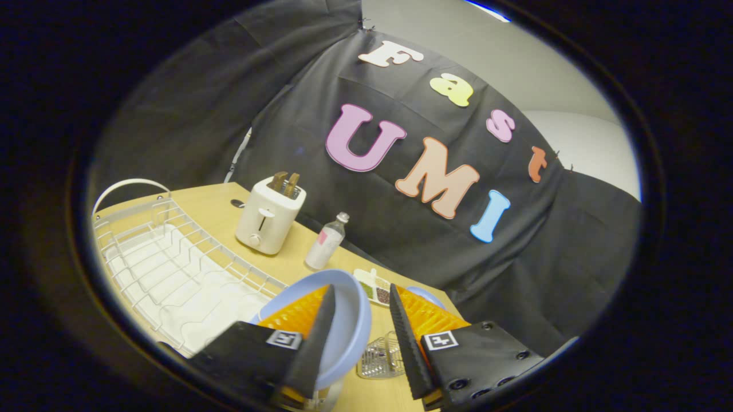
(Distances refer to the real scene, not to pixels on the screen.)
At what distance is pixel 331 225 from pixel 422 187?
48.0 cm

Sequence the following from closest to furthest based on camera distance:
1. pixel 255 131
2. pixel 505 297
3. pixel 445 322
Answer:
pixel 445 322, pixel 255 131, pixel 505 297

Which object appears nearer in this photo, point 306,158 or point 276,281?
point 276,281

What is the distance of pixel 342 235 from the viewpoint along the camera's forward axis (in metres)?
0.450

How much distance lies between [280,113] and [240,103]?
0.215m

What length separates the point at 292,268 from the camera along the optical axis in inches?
16.46

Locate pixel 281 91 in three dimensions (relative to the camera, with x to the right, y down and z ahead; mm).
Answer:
(-415, -655, 616)

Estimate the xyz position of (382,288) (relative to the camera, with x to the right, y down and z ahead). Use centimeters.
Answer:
(3.5, 25.8, 51.9)

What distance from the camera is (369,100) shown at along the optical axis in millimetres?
694

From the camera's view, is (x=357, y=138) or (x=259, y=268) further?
(x=357, y=138)

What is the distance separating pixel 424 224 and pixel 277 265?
0.620 m

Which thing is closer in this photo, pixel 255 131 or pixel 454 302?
pixel 255 131

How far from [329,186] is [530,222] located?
110.5 centimetres

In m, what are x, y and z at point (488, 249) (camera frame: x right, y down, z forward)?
(0.612, 0.213, 0.823)

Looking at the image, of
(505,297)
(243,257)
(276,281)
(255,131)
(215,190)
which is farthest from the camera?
(505,297)

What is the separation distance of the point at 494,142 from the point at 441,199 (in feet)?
1.552

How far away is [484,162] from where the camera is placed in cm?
75.7

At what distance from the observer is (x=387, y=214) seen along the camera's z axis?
2.587ft

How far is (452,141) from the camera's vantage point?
0.738 meters

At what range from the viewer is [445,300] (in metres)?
0.689

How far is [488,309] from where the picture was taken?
0.786 meters

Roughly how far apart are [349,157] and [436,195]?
1.363 ft

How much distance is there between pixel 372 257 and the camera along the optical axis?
0.826m
